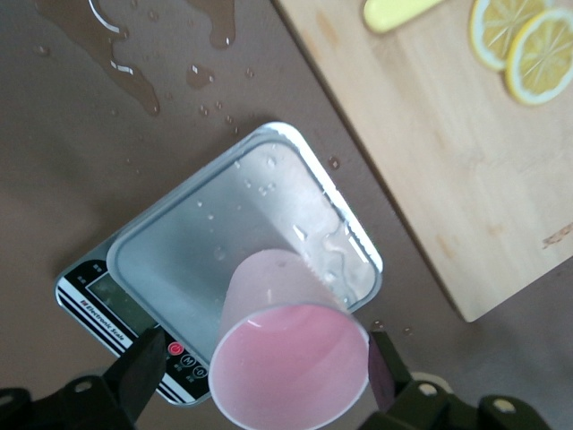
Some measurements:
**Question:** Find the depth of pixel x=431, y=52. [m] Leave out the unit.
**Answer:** 0.227

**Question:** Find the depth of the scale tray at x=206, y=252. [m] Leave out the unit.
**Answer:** 0.225

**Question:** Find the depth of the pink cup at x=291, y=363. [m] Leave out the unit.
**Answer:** 0.197

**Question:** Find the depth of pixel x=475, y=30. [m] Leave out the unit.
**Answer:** 0.226

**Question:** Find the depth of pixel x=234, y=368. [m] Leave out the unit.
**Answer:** 0.174

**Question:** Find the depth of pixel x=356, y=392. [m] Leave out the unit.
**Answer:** 0.162

